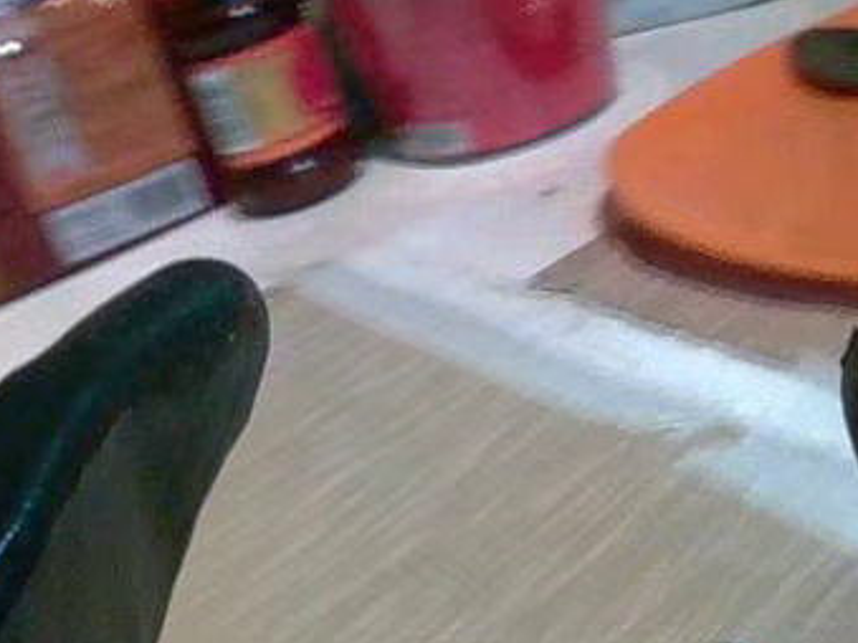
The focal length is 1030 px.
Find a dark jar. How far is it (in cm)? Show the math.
Pixel: (256, 77)
Edges: (188, 101), (328, 50)
Span in pixels = sqrt((328 - 188)^2 + (101 - 50)^2) = 149 px
Physical span ≈ 6.0 cm
Depth = focal length * physical span / span in pixels = 1030 * 6.0 / 149 = 41.5 cm
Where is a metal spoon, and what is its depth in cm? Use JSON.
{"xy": [841, 59], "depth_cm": 34.9}
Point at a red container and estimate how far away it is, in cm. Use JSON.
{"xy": [482, 44], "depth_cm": 38.2}
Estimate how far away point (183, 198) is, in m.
0.439
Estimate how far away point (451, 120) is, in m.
0.401
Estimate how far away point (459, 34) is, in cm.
38.1
